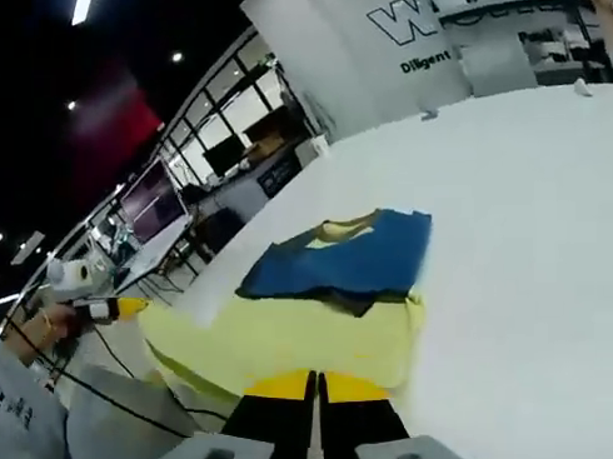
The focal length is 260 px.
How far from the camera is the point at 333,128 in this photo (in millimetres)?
2769

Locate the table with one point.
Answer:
(557, 225)

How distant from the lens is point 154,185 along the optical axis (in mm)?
833

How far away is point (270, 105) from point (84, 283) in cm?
397.6

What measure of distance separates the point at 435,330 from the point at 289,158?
101.37 inches

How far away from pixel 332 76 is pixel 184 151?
4.129m

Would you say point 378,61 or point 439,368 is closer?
point 439,368

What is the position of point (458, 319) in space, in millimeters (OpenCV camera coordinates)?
(149, 86, 217)

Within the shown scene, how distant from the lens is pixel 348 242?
1.387ft

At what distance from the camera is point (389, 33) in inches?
78.81

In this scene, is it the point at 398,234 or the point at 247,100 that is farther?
the point at 247,100

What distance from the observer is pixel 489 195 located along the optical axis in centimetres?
33.5

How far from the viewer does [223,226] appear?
2.769 metres

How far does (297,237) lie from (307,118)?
93.64 inches

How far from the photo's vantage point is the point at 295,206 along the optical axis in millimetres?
755

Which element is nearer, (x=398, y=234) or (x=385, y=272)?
(x=385, y=272)

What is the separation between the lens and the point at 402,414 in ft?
0.558

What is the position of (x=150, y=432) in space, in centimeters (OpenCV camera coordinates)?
(-21.4, 26.8, 23.1)
